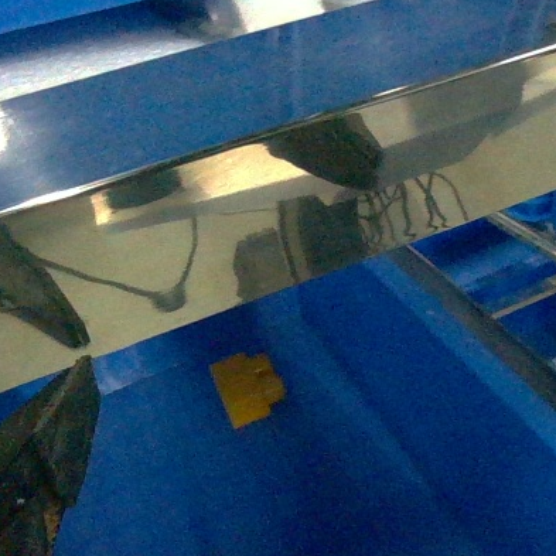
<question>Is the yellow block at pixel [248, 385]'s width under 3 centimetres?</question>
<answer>Nope.</answer>
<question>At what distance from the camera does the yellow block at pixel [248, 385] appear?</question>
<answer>Depth: 54.9 centimetres.</answer>
